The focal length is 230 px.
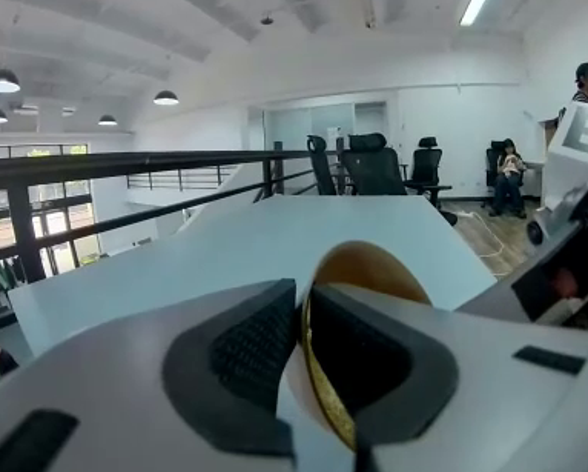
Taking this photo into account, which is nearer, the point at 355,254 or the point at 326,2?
the point at 355,254

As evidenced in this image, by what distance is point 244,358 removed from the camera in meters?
0.087

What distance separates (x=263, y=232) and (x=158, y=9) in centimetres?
494.7

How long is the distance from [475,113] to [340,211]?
4.977 m

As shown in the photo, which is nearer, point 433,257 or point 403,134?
point 433,257

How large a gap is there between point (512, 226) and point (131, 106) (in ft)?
32.110

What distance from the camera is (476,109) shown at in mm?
3492

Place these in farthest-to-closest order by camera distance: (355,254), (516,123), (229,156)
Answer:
(516,123) > (229,156) > (355,254)

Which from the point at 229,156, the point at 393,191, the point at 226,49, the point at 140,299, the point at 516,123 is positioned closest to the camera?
the point at 140,299

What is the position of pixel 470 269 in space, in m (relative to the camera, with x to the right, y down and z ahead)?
(0.324, 0.079, 0.380)

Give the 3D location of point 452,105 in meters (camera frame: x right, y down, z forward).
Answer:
(3.275, -2.496, 3.635)

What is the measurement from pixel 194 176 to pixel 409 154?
548.5 centimetres

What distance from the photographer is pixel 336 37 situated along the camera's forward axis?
3741mm

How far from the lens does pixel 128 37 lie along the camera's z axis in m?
3.030

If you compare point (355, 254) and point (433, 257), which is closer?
point (355, 254)

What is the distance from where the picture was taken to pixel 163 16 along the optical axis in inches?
109.10

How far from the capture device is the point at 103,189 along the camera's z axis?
5.908m

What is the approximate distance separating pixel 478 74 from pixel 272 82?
4589 millimetres

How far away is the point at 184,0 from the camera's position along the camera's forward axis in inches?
94.02

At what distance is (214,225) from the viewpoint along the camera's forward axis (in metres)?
0.802

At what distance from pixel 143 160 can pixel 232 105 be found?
524.4cm

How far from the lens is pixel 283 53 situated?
4.164 m

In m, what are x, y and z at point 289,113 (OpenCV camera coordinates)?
(-0.130, -2.932, 5.041)
